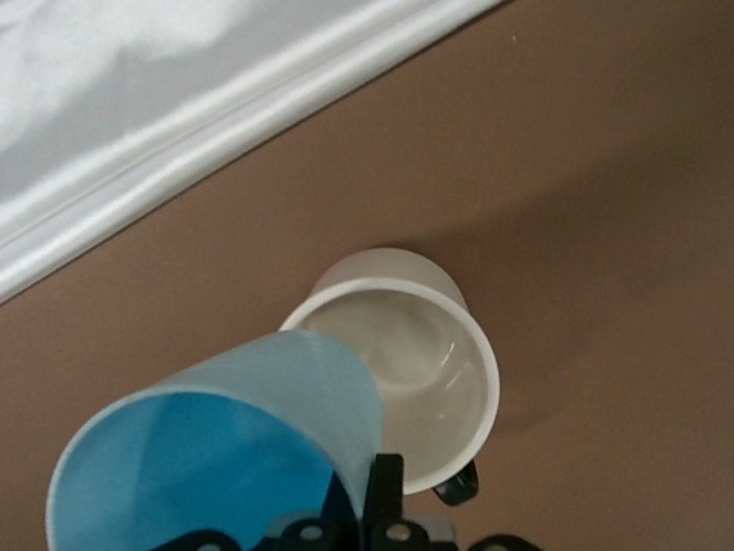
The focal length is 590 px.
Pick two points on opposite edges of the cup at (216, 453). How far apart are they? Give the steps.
Physical size ≈ 9.2 cm
Edge pixels: (47, 502), (380, 407)
Size in the image = √((380 − 47)² + (502 − 407)²) = 346 px
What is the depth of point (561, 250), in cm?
30.7
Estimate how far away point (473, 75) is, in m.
0.285
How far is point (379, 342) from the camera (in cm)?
30.4
